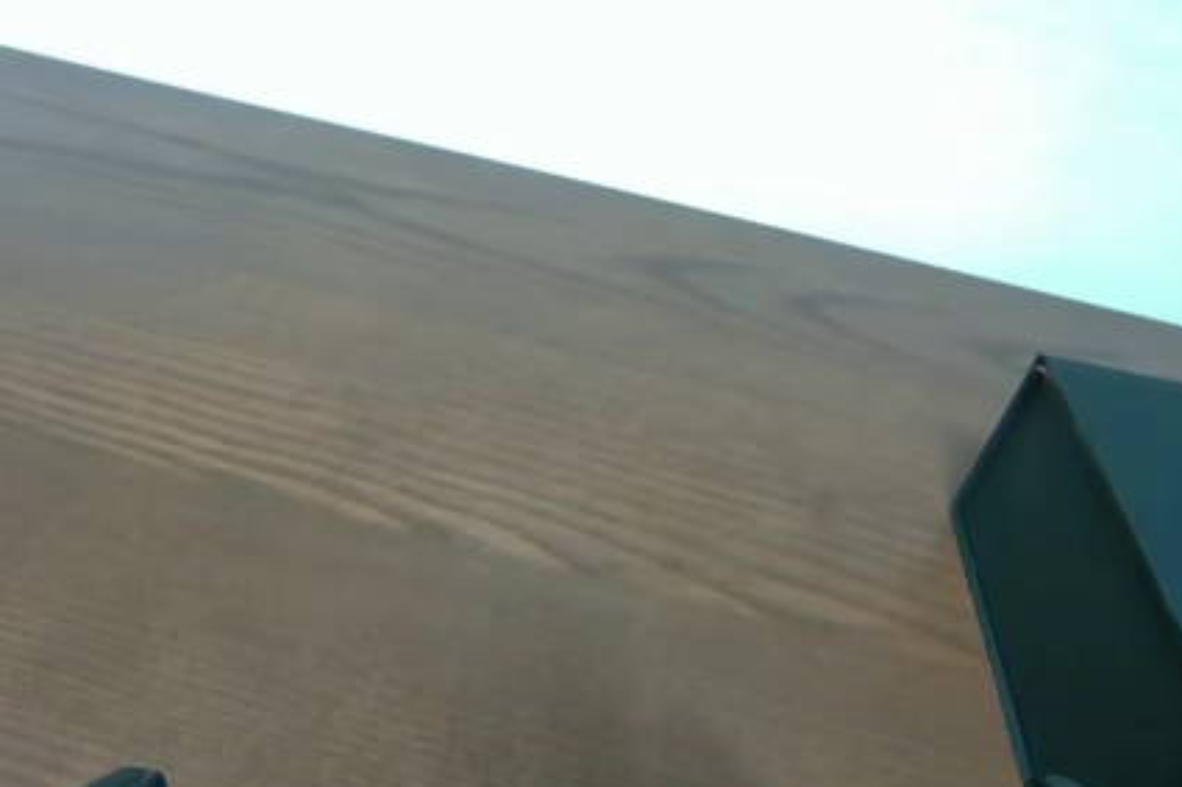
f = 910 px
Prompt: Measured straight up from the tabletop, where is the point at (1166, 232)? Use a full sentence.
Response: Relative to the tabletop, the height of the point at (1166, 232) is 1.9 inches.

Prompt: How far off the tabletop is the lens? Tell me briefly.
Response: The camera is 9.3 inches above the tabletop.

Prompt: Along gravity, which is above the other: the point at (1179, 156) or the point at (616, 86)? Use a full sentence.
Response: Of the point at (1179, 156) and the point at (616, 86), the point at (1179, 156) is higher.

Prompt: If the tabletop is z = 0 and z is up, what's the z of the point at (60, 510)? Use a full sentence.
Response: Measured up from the tabletop, the point at (60, 510) is at 0.0 inches.

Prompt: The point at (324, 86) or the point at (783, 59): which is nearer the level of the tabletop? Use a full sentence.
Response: Of the point at (324, 86) and the point at (783, 59), the point at (324, 86) is lower.

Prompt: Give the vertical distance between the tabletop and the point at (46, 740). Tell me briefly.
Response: The point at (46, 740) is 0.0 inches above the tabletop.

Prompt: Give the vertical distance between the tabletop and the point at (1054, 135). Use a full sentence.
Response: Relative to the tabletop, the height of the point at (1054, 135) is 3.5 inches.

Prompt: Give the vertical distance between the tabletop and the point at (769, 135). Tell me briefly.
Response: The point at (769, 135) is 2.0 inches above the tabletop.

